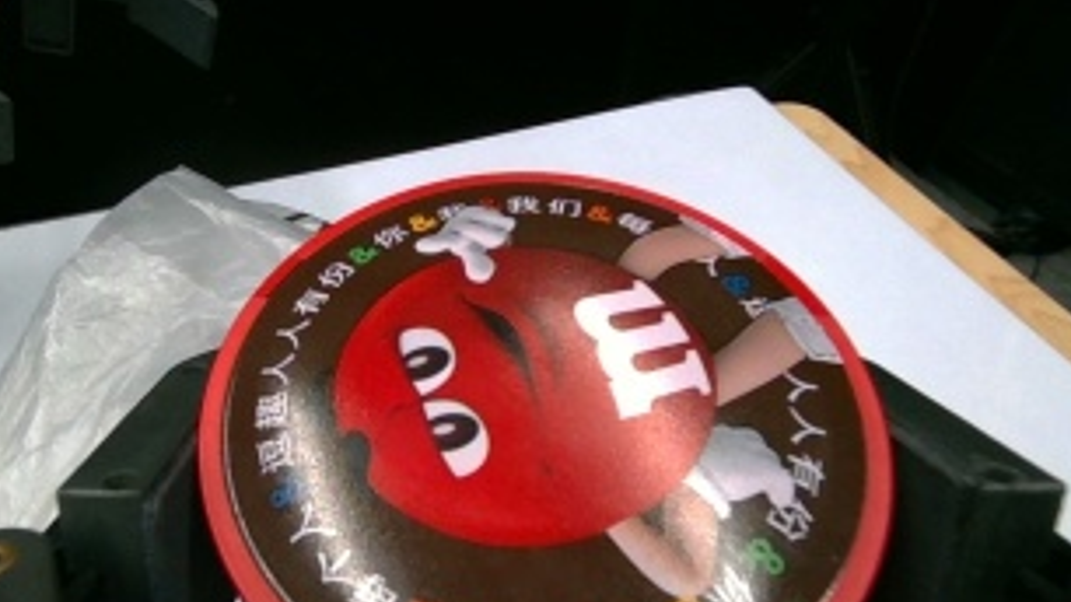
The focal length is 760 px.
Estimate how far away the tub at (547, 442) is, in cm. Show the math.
True span ≈ 5.4 cm
Edges: (204, 463), (887, 463)
Span in pixels = 887 − 204 = 683 px
Distance = focal length × true span / span in pixels = 760 × 5.4 / 683 = 6.0 cm
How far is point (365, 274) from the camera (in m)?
0.07
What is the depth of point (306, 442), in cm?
6.1
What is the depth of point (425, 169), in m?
0.46
